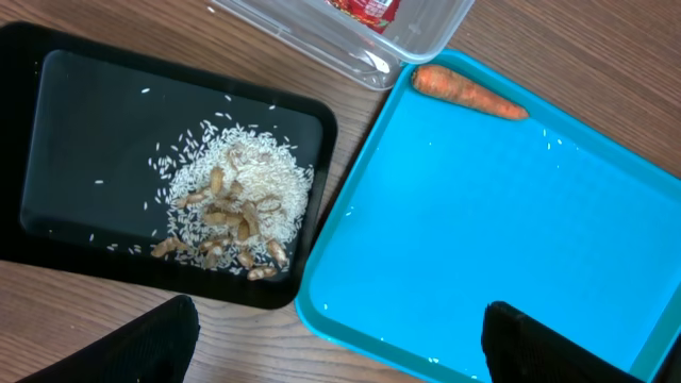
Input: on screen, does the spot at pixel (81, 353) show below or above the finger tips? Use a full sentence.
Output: The spot at pixel (81, 353) appears below the finger tips in the picture.
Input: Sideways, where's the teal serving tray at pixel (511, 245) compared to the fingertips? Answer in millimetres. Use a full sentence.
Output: Relative to the jaws, the side-to-side position of the teal serving tray at pixel (511, 245) is 178 mm right.
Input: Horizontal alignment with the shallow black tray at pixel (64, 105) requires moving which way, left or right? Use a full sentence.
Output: The shallow black tray at pixel (64, 105) is positioned to the gripper's left.
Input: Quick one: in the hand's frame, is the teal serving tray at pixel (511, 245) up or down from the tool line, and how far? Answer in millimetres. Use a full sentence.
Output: In the gripper's frame, the vertical correction needed to align with the teal serving tray at pixel (511, 245) is 136 mm down.
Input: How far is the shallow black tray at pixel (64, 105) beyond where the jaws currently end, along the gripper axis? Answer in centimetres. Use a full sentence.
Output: The forward distance from the fingertips along the approach axis to the shallow black tray at pixel (64, 105) is 23.0 cm.
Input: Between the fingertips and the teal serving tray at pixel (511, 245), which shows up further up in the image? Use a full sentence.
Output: In the image, the teal serving tray at pixel (511, 245) appears further up.
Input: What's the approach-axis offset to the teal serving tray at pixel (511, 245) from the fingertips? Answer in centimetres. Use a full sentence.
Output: Counting only the direction the gripper points, the teal serving tray at pixel (511, 245) is ahead of the jaw tips by 23.0 cm.
